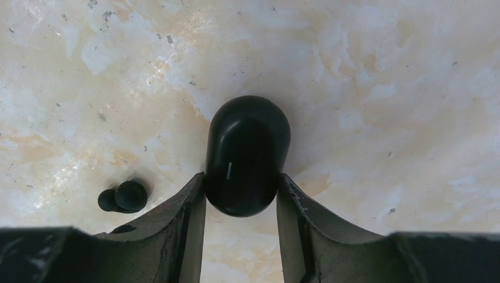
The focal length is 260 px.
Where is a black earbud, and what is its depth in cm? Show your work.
Pixel: (124, 200)
Edges: (98, 196), (147, 196)
Apparent size = 147 − 98 = 49 px
Physical size ≈ 2.7 cm
Depth = focal length × physical size / apparent size = 260 × 2.7 / 49 = 14.3 cm
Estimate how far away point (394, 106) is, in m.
0.133
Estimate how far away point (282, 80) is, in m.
0.126
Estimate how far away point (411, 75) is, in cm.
12.6
